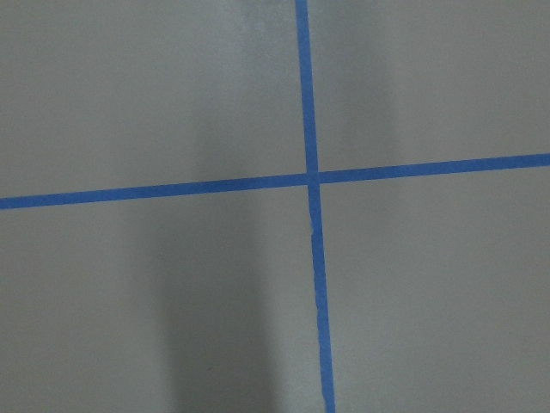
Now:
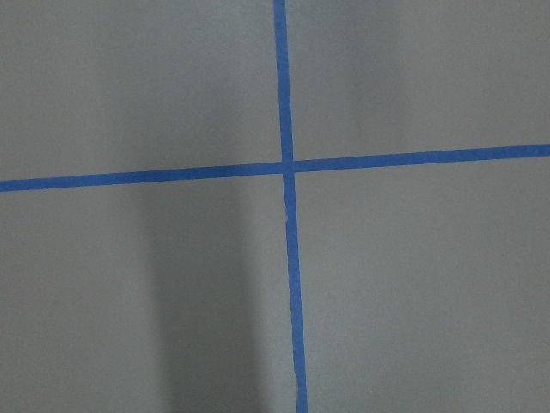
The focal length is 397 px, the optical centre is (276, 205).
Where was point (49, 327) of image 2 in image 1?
[60, 351]
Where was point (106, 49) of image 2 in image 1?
[128, 63]
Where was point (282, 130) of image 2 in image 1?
[306, 141]
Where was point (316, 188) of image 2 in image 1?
[342, 199]
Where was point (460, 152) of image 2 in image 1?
[486, 162]
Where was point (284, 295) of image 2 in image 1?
[310, 312]
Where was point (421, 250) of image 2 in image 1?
[452, 263]
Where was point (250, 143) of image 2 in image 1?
[274, 155]
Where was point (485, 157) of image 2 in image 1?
[513, 167]
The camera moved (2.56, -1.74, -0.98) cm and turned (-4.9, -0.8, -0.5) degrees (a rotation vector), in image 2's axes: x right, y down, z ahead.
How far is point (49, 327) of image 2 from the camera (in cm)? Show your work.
Same point in image 1: (60, 351)
Lens distortion: small
Without the rotation = (60, 351) rotated by (4.9, 0.8, 0.5) degrees = (72, 311)
Disparity in x = 72 - 49 = 23 px
Pixels from centre = 72 - 276 = -204 px
Depth = (focal length * move right - pixels from centre * move ahead) / disparity = (397 * 2.56 - (-204) * (-0.98)) / 23 = (1016.32 - 199.92) / 23 = 816.4 / 23 = 35.5 cm
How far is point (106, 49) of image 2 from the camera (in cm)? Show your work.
Same point in image 1: (128, 63)
Lens distortion: small
Without the rotation = (128, 63) rotated by (4.9, 0.8, 0.5) degrees = (131, 23)
Disparity in y = 23 - 49 = -26 px
Pixels from centre = 23 - 205 = -182 px
Depth = (focal length * move down - pixels from centre * move ahead) / disparity = (397 * (-1.74) - (-182) * (-0.98)) / (-26) = (-690.78 - 178.36) / (-26) = -869.14 / (-26) = 33.4 cm
